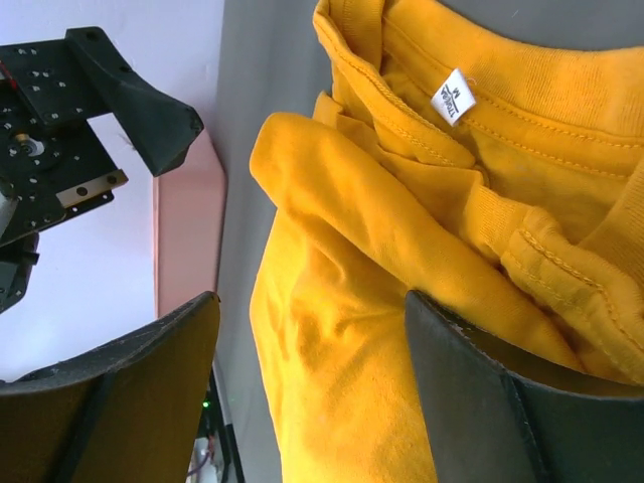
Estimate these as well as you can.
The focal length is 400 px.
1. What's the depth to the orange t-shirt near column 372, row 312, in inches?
The range from the camera to the orange t-shirt near column 372, row 312 is 5.9 in.
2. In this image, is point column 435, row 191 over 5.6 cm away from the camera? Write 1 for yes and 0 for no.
1
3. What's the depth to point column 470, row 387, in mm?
In camera coordinates, point column 470, row 387 has a depth of 87 mm.
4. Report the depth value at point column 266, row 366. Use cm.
The estimated depth of point column 266, row 366 from the camera is 25.9 cm.
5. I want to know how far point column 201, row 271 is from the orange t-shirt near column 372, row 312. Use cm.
Taking depth into account, point column 201, row 271 and the orange t-shirt near column 372, row 312 are 44.4 cm apart.
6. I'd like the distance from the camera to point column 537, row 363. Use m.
Relative to the camera, point column 537, row 363 sits at a depth of 0.081 m.
